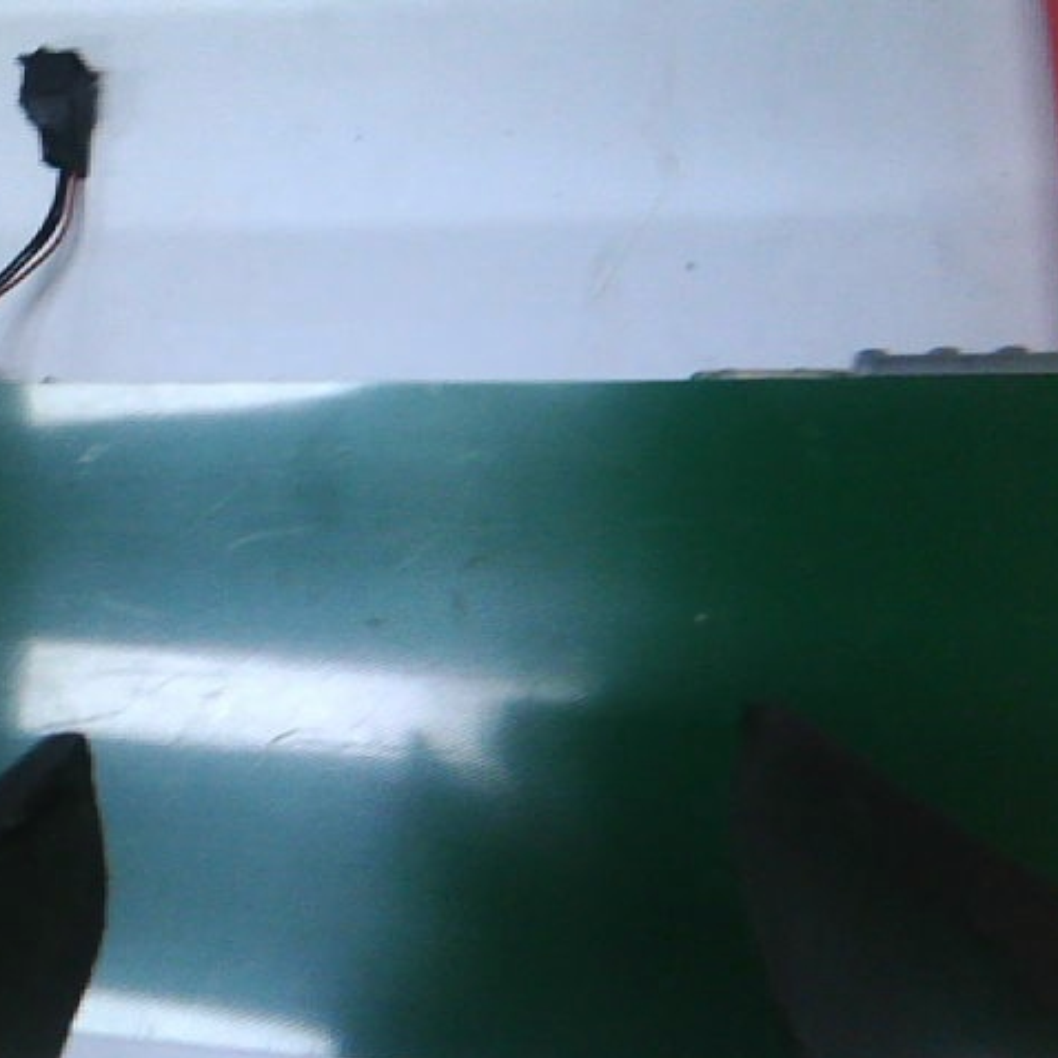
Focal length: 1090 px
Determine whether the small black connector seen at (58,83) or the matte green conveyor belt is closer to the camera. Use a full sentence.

When the small black connector seen at (58,83) and the matte green conveyor belt are compared by distance to the camera, the closer is the matte green conveyor belt.

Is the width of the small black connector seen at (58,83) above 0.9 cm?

yes

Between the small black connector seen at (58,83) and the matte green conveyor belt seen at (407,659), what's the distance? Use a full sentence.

Measured point to point, the small black connector seen at (58,83) and the matte green conveyor belt seen at (407,659) are 22.6 cm apart.

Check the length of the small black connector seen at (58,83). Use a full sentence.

At full length, the small black connector seen at (58,83) measures close to 3.6 cm.

